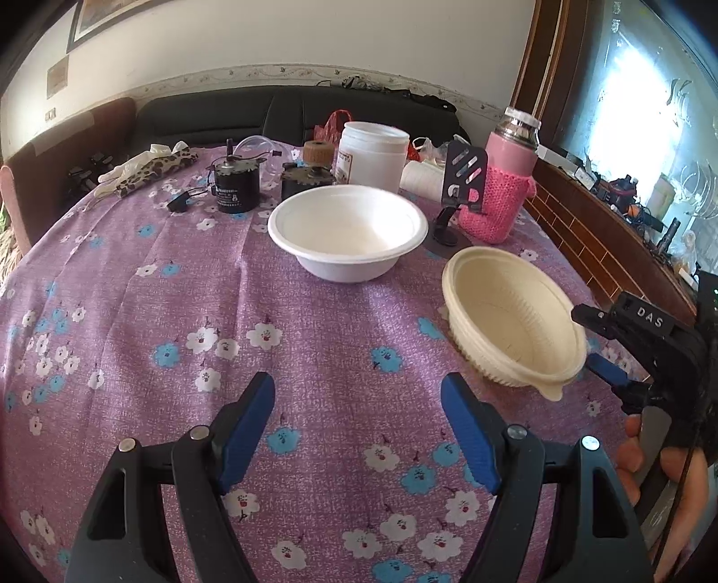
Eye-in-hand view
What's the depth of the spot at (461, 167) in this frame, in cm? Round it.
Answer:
~27 cm
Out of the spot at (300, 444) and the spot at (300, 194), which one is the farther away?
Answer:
the spot at (300, 194)
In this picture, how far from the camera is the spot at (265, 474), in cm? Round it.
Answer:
~13 cm
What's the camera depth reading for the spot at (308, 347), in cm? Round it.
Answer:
~19 cm
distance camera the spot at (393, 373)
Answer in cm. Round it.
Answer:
~19 cm
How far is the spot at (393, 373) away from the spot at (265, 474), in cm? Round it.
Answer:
~11 cm
